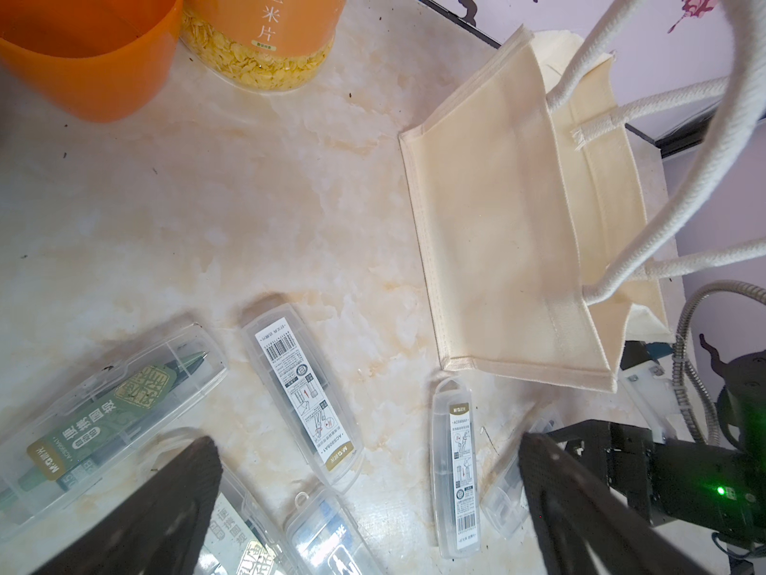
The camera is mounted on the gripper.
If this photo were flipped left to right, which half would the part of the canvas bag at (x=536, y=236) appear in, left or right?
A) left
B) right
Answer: A
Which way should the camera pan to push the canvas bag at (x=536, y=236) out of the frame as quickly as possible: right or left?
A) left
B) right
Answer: A
